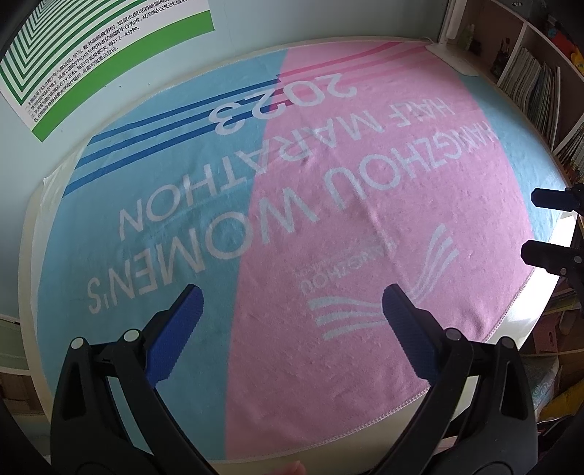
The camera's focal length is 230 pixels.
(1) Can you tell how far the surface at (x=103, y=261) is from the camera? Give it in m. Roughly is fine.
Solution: The surface at (x=103, y=261) sits about 0.20m away.
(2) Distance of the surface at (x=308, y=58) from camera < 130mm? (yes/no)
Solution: no
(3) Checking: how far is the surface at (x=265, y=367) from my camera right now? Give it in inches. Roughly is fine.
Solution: 7in from the camera.
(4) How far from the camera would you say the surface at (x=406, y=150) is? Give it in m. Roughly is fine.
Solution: That's 0.24m.
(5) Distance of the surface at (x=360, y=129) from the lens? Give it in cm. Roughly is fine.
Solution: Maybe 26cm.
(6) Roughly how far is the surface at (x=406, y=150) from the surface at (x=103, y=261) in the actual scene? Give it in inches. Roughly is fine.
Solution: approx 16in
